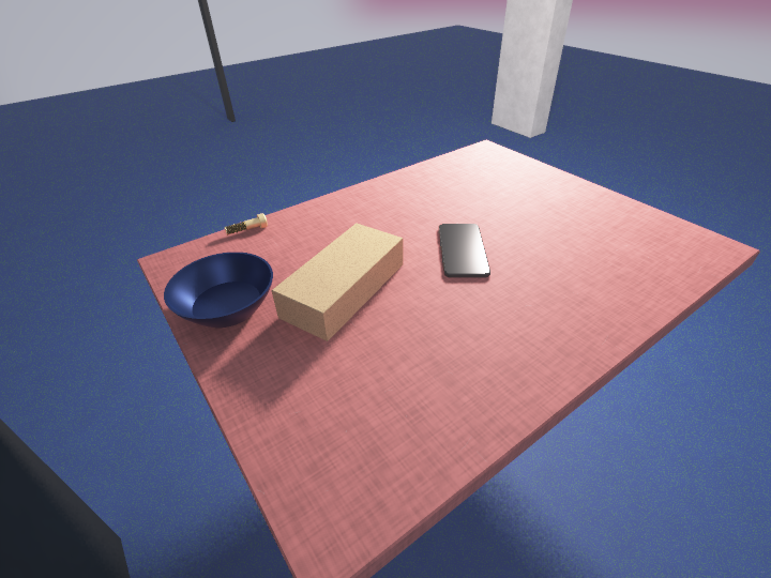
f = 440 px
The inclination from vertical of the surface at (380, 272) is 0°.
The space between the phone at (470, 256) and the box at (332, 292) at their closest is 6.1 centimetres.
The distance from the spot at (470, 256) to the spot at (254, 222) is 37.0 centimetres.
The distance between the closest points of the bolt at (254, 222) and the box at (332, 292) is 17.1 centimetres.
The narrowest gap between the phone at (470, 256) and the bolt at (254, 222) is 29.5 centimetres.
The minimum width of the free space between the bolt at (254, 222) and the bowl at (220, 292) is 11.1 centimetres.
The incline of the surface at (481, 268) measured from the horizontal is 1°.
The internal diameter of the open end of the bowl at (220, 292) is 13.4 centimetres.
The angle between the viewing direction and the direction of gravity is 50°.
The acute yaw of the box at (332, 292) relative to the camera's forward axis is 33°.
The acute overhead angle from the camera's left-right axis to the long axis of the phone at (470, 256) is 89°.
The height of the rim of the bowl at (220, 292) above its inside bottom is 3.6 centimetres.
